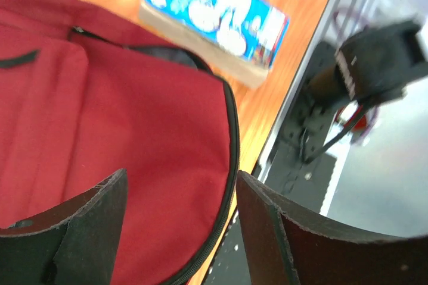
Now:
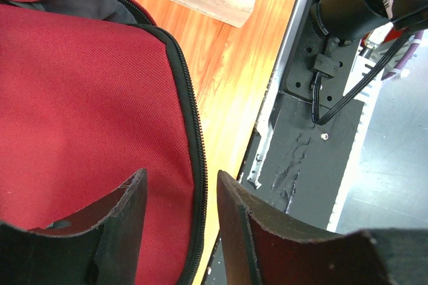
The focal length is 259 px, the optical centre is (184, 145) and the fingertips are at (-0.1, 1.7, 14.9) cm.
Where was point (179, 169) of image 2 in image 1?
[221, 159]
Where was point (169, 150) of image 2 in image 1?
[215, 146]
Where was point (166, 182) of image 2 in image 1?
[209, 169]
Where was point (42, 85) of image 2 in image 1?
[124, 97]
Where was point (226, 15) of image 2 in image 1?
[246, 79]
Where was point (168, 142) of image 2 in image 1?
[215, 141]
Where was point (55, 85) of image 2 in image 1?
[135, 97]
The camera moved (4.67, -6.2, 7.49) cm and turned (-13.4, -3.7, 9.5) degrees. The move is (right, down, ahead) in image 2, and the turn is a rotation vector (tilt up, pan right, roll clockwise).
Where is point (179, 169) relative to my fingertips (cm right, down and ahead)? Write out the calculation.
Same point in image 1: (221, 159)
Lens distortion: small
With the camera's turn undone = (221, 159) rotated by (13.4, 3.7, -9.5) degrees = (236, 90)
Parallax in y = 90 − 169 = -79 px
Pixels from centre = 90 − 145 = -55 px
Depth = (focal length × move down − pixels from centre × move ahead) ÷ parallax = (259 × (-6.2) − (-55) × 7.49) ÷ (-79) = (-1605.8 − (-411.95)) ÷ (-79) = -1193.85 ÷ (-79) = 15.1 cm
Right of the camera = (x − centre x) × depth ÷ focal length = (179 − 184) × 15.1 ÷ 259 = -0.3 cm
Down from the camera = (y − centre y) × depth ÷ focal length = (169 − 145) × 15.1 ÷ 259 = 1.4 cm
From the fingertips = (right, down, depth) − fingertips = (-0.3, 1.4, 15.1) − (-0.1, 1.7, 14.9) = (-0.2, -0.3, 0.2) cm
Would closing now pinch that exact spot? yes
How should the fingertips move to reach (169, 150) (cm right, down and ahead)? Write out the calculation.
Same point in image 1: (215, 146)
Lens distortion: small
With the camera's turn undone = (215, 146) rotated by (13.4, 3.7, -9.5) degrees = (228, 77)
Parallax in y = 77 − 150 = -73 px
Pixels from centre = 77 − 145 = -68 px
Depth = (focal length × move down − pixels from centre × move ahead) ÷ parallax = (259 × (-6.2) − (-68) × 7.49) ÷ (-73) = (-1605.8 − (-509.32)) ÷ (-73) = -1096.48 ÷ (-73) = 15.0 cm
Right of the camera = (x − centre x) × depth ÷ focal length = (169 − 184) × 15.0 ÷ 259 = -0.9 cm
Down from the camera = (y − centre y) × depth ÷ focal length = (150 − 145) × 15.0 ÷ 259 = 0.3 cm
From the fingertips = (right, down, depth) − fingertips = (-0.9, 0.3, 15.0) − (-0.1, 1.7, 14.9) = (-0.8, -1.4, 0.1) cm
Would closing now pinch that exact spot? maybe
